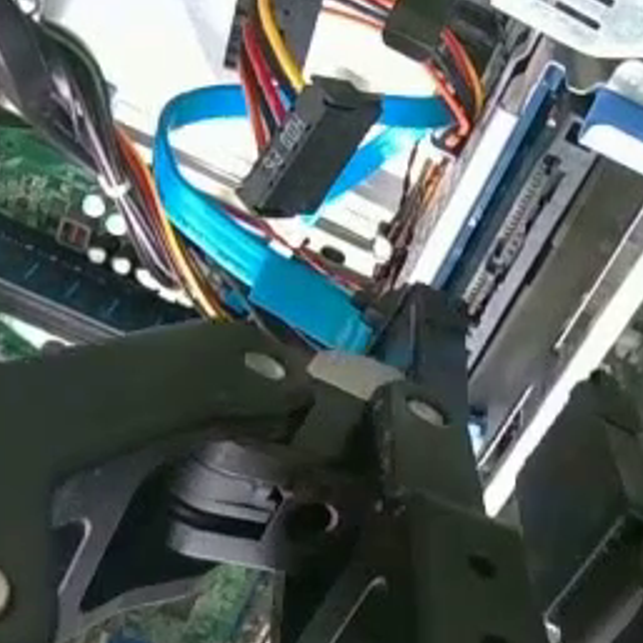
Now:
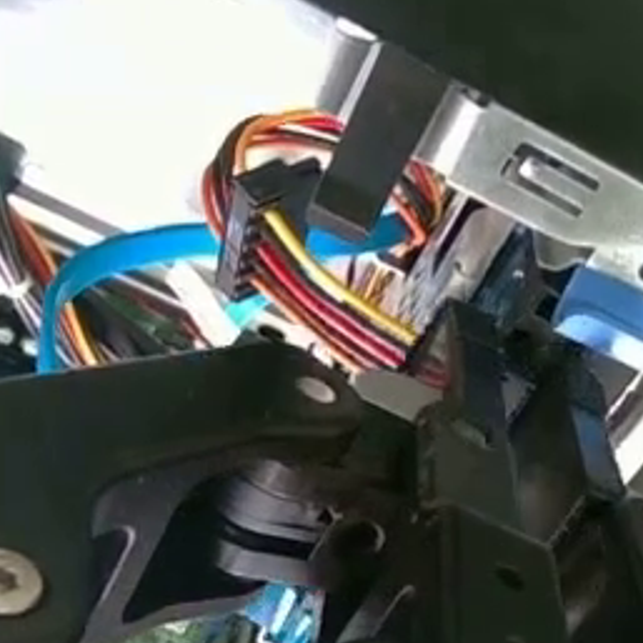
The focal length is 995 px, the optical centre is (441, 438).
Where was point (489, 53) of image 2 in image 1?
out of view
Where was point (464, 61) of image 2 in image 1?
out of view
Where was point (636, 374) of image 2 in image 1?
out of view
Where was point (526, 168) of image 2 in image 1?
out of view
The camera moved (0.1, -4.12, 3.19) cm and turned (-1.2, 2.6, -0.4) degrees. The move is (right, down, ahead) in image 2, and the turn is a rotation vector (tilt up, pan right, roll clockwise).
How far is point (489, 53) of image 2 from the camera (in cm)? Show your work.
Same point in image 1: out of view, so can't triangulate
Depth by eye ≈ 11.3 cm
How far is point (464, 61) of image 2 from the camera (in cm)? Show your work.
Same point in image 1: out of view, so can't triangulate
Depth by eye ≈ 11.3 cm
